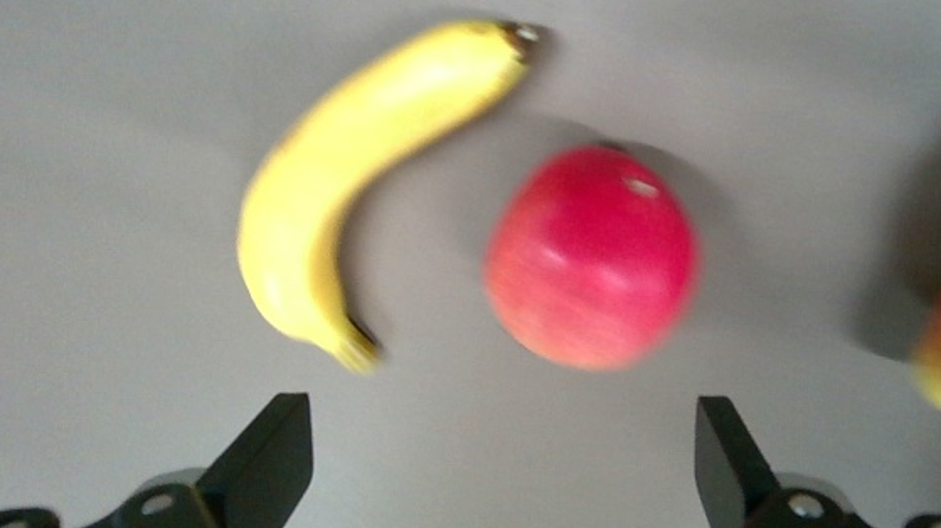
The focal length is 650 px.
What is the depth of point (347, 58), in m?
0.280
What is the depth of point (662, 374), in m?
0.301
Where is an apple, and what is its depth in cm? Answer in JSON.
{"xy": [593, 256], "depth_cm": 20.9}
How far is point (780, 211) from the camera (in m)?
0.262
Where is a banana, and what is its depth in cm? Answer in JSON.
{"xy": [458, 68], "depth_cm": 23.5}
